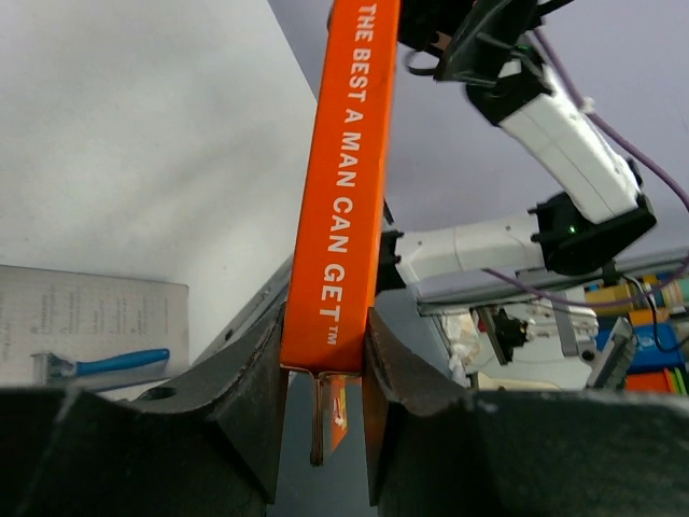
Measured from the camera, the farther of the spot at pixel 27,346 and the spot at pixel 352,358 is the spot at pixel 27,346.
Checking the spot at pixel 353,190 against the spot at pixel 315,89, the one with less depth is the spot at pixel 353,190.
The distance of the spot at pixel 419,251 from the spot at pixel 353,190 is about 46.4 cm.
Comparing how far the spot at pixel 324,113 and the spot at pixel 419,251 are from the camera, the nearer is the spot at pixel 324,113.
The estimated distance from the spot at pixel 324,113 to the spot at pixel 315,89 is 77.7 cm.
Judging by eye, the spot at pixel 126,261 is 43.1 cm from the camera.
From the spot at pixel 27,346 to the spot at pixel 126,261 it is 13.4 cm.
